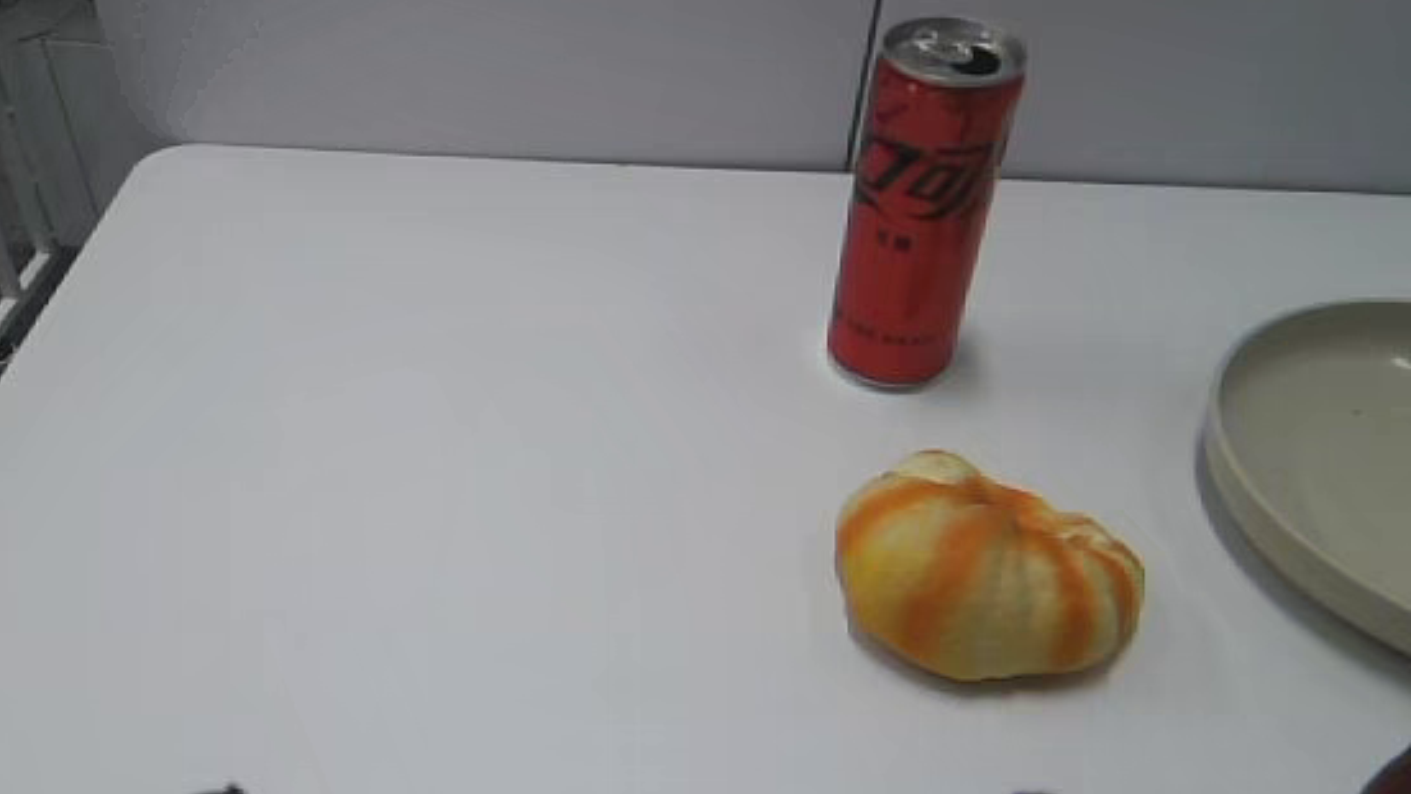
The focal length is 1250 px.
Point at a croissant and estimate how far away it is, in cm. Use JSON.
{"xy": [987, 567], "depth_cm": 39.8}
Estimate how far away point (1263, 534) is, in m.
0.450
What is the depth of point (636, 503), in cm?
47.4
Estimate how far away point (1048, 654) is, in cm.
40.6
